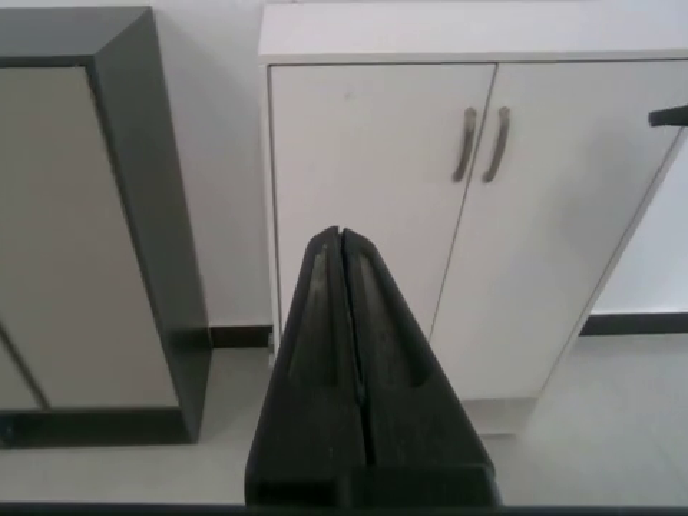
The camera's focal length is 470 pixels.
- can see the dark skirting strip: Yes
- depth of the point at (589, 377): 1.110 meters
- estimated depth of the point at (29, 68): 0.459 meters
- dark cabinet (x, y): (152, 215)
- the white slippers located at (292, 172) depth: Not in frame
